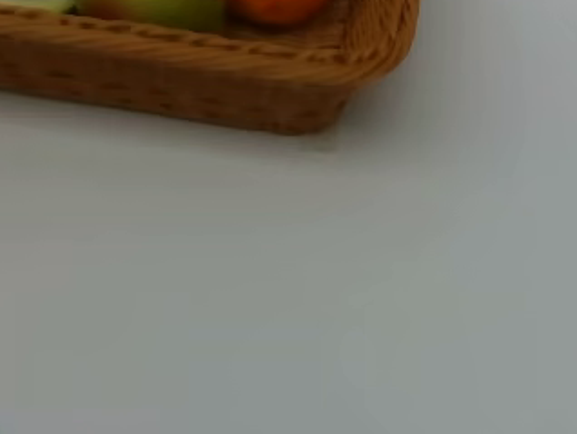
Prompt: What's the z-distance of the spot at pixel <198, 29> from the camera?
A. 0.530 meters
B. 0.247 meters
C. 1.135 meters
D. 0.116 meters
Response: A.

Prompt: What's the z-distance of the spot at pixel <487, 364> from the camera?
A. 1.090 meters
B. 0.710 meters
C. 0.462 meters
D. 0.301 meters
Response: C.

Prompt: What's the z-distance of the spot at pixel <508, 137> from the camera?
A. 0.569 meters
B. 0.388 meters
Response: A.

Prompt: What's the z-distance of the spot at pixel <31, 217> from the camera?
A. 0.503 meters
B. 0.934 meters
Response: A.

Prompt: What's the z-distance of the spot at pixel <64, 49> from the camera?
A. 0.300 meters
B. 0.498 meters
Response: B.

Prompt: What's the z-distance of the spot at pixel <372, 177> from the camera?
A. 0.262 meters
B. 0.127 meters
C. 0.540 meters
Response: C.

